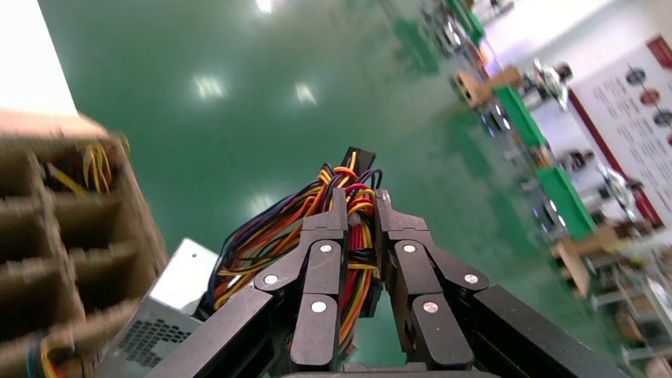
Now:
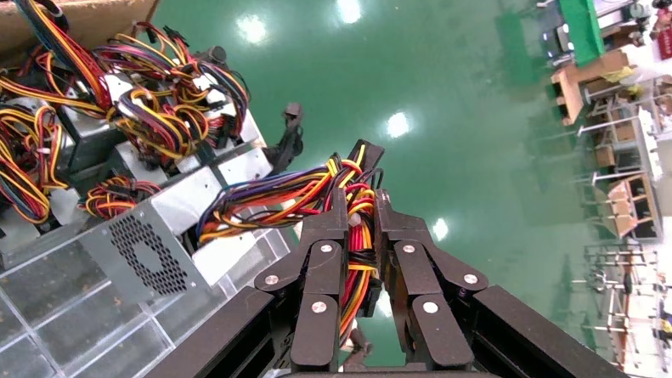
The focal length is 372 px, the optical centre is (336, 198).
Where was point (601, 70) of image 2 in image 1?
[597, 243]
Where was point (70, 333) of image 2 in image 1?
out of view
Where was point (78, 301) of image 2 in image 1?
out of view
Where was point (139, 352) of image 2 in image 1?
out of view
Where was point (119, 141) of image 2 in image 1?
out of view
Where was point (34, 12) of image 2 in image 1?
[40, 367]
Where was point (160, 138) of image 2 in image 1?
out of view
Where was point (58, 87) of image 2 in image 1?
out of view
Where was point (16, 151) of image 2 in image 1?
out of view
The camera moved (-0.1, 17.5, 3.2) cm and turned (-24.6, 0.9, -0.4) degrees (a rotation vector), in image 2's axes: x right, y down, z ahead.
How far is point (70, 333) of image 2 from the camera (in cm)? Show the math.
Match in image 1: out of view, so can't triangulate
Estimated depth ≈ 51.0 cm
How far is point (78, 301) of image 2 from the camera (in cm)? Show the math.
Match in image 1: out of view, so can't triangulate
Estimated depth ≈ 52.0 cm
